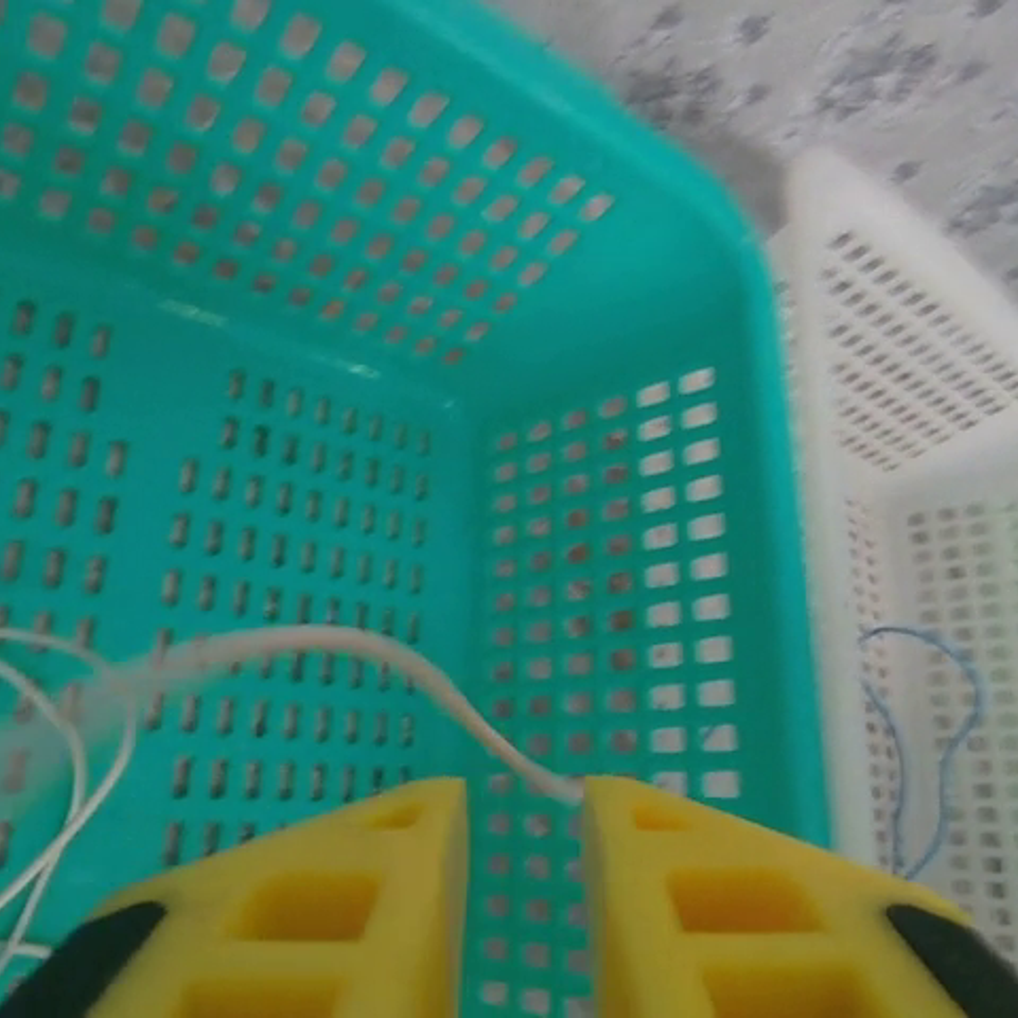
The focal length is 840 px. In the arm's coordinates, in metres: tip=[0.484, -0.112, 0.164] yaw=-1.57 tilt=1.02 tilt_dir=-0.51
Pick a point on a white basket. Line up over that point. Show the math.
White basket: at (963, 497)
Where the gripper would land: (157, 837)
Error right in the picture ≈ 0.356 m
Error up in the picture ≈ 0.165 m
Picture right, in the arm's axes = (cos(yaw), sin(yaw)) = (cos(-1.57), sin(-1.57)) = (0.001, -1.000)
Picture up, in the arm's axes = (-sin(yaw), cos(yaw)) = (1.000, 0.001)
Move = error right · picture right + error up · picture up = 0.356 · (0.001, -1.000) + 0.165 · (1.000, 0.001) = (0.165, -0.356) m
Target = tip + move = (0.484, -0.112) + (0.165, -0.356) = (0.649, -0.468) m
Length of the move = √(0.165² + (-0.356)²) = 0.392 m
Already lined up (within 0.02 m)? 0.392 ≥ 0.02, so no
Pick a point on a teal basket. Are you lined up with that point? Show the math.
Teal basket: at (249, 312)
Where the gripper would land: (157, 837)
Error right in the picture ≈ -0.001 m
Error up in the picture ≈ 0.139 m
Picture right, in the arm's axes = (cos(yaw), sin(yaw)) = (cos(-1.57), sin(-1.57)) = (0.001, -1.000)
Picture up, in the arm's axes = (-sin(yaw), cos(yaw)) = (1.000, 0.001)
Move = error right · picture right + error up · picture up = -0.001 · (0.001, -1.000) + 0.139 · (1.000, 0.001) = (0.139, 0.001) m
Target = tip + move = (0.484, -0.112) + (0.139, 0.001) = (0.623, -0.111) m
Length of the move = √(0.139² + 0.001²) = 0.139 m
Lined up (within 0.02 m)? 0.139 ≥ 0.02, so no
